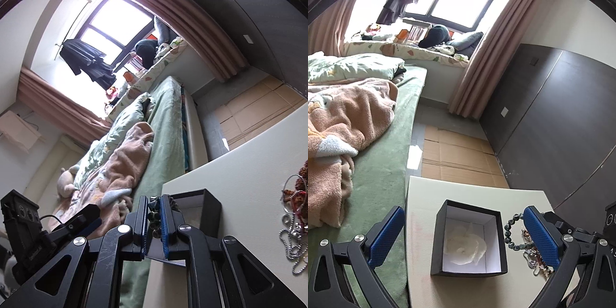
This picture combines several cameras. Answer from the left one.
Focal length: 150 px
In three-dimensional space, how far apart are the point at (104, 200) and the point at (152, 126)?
470 mm
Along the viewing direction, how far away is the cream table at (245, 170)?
219 mm
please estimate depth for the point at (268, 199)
155 mm
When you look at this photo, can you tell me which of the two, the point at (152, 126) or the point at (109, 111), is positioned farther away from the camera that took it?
the point at (109, 111)
